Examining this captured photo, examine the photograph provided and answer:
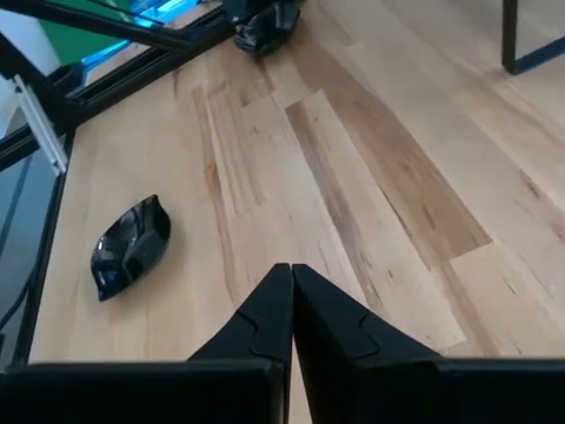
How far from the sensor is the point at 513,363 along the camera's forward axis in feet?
0.120

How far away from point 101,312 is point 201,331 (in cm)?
11.9

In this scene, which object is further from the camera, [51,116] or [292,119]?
[51,116]

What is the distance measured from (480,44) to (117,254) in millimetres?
381

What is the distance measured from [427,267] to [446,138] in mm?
114

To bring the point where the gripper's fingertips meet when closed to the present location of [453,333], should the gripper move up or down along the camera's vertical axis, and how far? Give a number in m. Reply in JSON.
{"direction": "down", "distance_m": 0.053}

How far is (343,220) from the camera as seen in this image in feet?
1.002

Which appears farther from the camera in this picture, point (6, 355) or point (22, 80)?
point (22, 80)

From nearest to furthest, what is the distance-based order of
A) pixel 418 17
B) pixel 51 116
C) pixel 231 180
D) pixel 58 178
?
pixel 231 180 → pixel 418 17 → pixel 58 178 → pixel 51 116

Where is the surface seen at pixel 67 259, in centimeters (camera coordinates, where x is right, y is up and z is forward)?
(-24.2, -5.4, 41.4)

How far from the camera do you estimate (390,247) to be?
277mm

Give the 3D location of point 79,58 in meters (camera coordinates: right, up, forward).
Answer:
(-1.754, 1.326, 3.176)

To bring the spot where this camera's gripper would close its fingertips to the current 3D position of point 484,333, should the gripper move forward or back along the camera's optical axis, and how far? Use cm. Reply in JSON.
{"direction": "forward", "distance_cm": 11.5}

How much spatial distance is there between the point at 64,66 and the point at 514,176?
12.287 feet

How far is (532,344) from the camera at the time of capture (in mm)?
214

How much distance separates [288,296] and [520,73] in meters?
0.331

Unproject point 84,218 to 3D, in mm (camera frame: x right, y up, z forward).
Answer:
(-239, -8, 445)

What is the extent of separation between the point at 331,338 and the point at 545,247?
228 mm

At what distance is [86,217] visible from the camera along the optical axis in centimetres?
44.4

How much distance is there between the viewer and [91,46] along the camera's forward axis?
3.144 m

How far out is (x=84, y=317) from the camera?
0.352m

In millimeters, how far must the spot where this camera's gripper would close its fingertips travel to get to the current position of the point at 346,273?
176

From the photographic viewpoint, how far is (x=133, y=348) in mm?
311

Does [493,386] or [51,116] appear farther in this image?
[51,116]

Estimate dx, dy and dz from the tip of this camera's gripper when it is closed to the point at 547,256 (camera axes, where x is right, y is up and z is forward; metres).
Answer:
(0.153, -0.008, 0.126)

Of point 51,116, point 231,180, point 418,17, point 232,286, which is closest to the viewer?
point 232,286

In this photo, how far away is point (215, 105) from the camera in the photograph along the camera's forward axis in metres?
0.473
